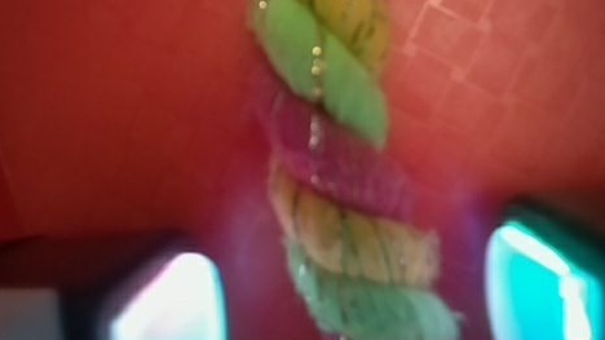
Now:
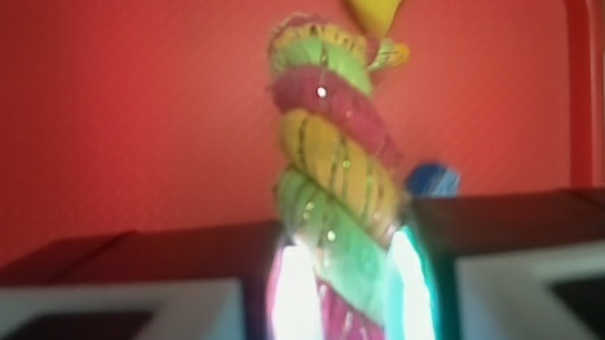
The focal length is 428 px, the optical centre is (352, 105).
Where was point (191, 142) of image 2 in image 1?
out of view
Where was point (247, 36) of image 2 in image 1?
out of view
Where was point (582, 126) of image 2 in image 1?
out of view
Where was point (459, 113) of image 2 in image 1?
out of view
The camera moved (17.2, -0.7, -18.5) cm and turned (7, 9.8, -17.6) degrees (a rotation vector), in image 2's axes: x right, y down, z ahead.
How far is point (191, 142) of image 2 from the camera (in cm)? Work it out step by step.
Match in image 1: out of view, so can't triangulate
Depth by eye ≈ 25.7 cm
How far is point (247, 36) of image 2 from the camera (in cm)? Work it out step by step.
Match in image 1: out of view, so can't triangulate
Depth by eye ≈ 26.5 cm
